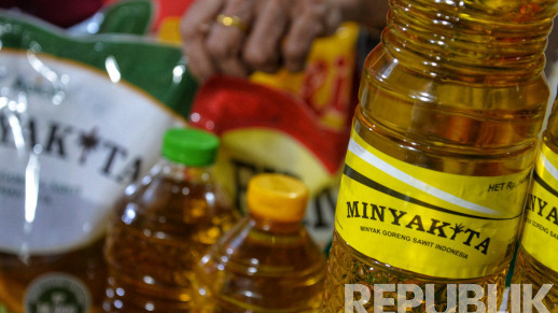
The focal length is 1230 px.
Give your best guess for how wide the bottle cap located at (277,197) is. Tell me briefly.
Approximately 3.1 cm.
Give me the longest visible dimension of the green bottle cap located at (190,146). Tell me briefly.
3.0 cm end to end.
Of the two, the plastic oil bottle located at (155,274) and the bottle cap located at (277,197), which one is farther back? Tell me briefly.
The plastic oil bottle, I'd say.
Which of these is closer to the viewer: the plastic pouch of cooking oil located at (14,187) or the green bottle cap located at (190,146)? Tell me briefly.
Looks like the green bottle cap.
